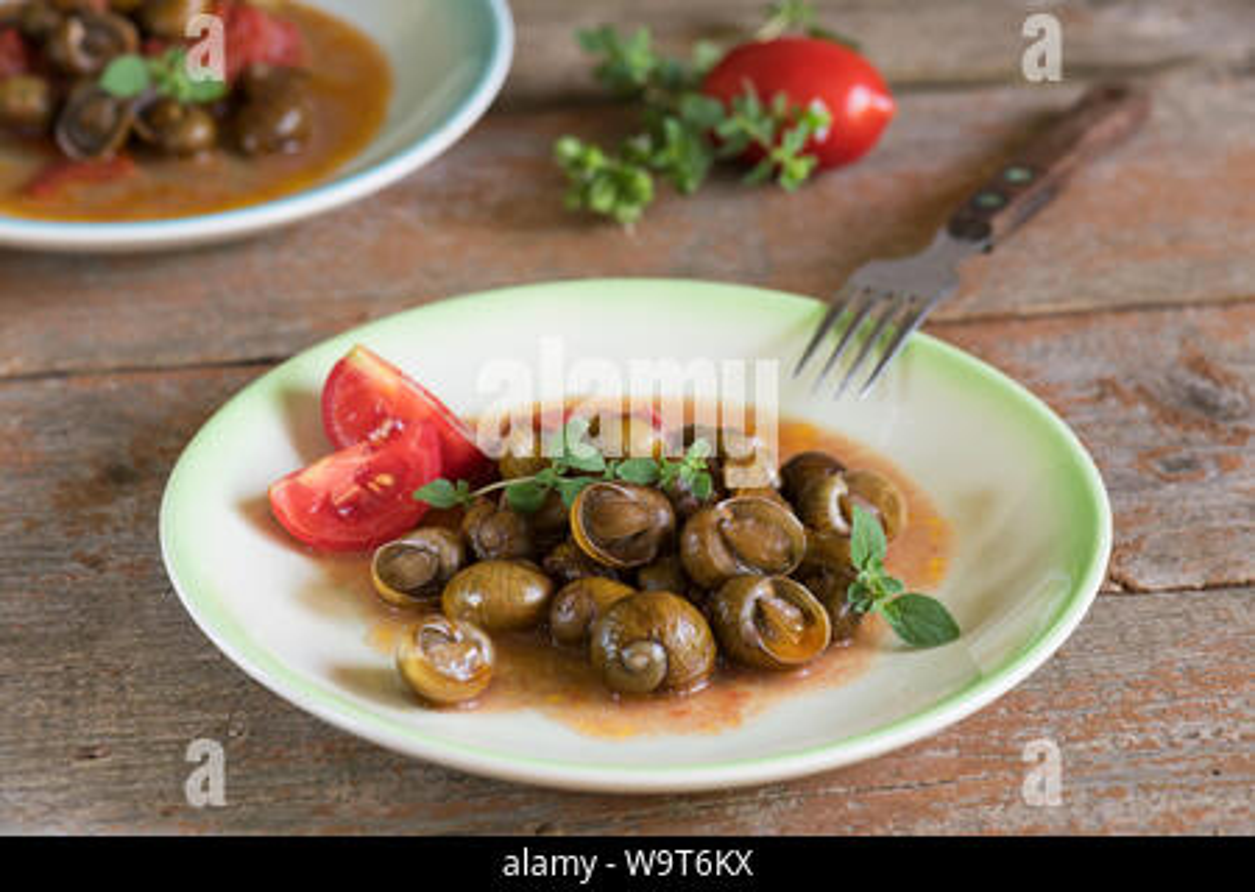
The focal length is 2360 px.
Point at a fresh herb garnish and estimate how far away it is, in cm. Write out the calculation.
Position in the image: (578, 475)
Opposite edges: (414, 494), (704, 461)
Apparent size = sqrt((704 - 414)^2 + (494 - 461)^2) = 292 px
True size ≈ 6.7 cm
Depth = focal length * true size / apparent size = 2360 * 6.7 / 292 = 54.2 cm
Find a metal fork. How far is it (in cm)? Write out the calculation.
Position in the image: (963, 235)
Opposite edges: (793, 374), (1139, 90)
Apparent size = sqrt((1139 - 793)^2 + (374 - 90)^2) = 448 px
True size ≈ 13.3 cm
Depth = focal length * true size / apparent size = 2360 * 13.3 / 448 = 70.1 cm
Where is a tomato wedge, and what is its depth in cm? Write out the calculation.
Position in the image: (394, 413)
Opposite edges: (327, 377), (492, 464)
Apparent size = sqrt((492 - 327)^2 + (464 - 377)^2) = 187 px
True size ≈ 4.6 cm
Depth = focal length * true size / apparent size = 2360 * 4.6 / 187 = 58.1 cm
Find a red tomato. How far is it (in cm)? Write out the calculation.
Position in the image: (812, 85)
Opposite edges: (729, 54), (888, 121)
Apparent size = sqrt((888 - 729)^2 + (121 - 54)^2) = 173 px
True size ≈ 5.5 cm
Depth = focal length * true size / apparent size = 2360 * 5.5 / 173 = 75.0 cm
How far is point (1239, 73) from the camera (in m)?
0.834
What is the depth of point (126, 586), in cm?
57.2
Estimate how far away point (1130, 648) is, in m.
0.555
